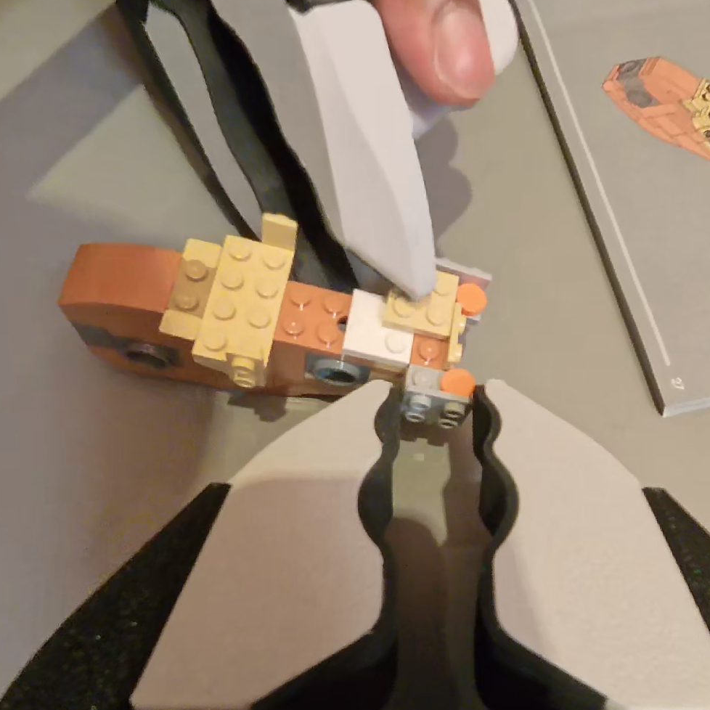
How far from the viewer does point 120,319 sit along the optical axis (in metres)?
0.149

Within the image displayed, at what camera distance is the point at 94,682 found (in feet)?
0.215

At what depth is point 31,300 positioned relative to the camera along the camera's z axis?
0.671 ft

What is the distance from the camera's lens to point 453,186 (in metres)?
0.201

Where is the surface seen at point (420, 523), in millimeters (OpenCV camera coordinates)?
(19, 46, 152)

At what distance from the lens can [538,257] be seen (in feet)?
0.604

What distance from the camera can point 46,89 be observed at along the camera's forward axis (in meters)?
0.246

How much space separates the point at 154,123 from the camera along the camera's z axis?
0.232 m

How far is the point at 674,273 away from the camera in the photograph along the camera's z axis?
6.71 inches

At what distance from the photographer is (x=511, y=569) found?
2.93 inches

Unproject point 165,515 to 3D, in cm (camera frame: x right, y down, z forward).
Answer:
(-5.0, 4.5, 16.5)
